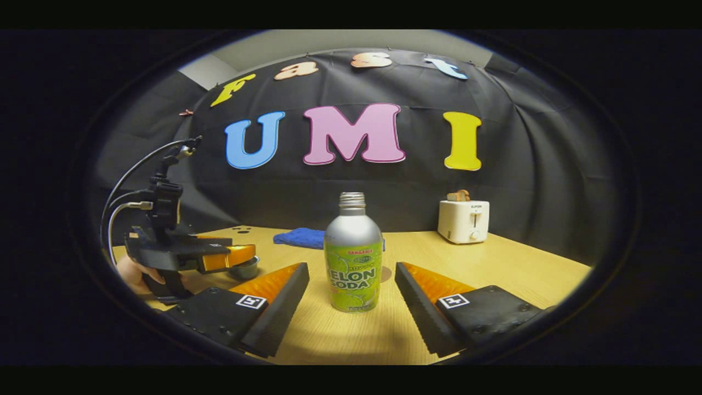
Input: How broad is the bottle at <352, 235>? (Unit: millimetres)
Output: Roughly 66 millimetres
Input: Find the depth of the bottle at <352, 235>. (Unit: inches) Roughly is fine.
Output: Roughly 7 inches
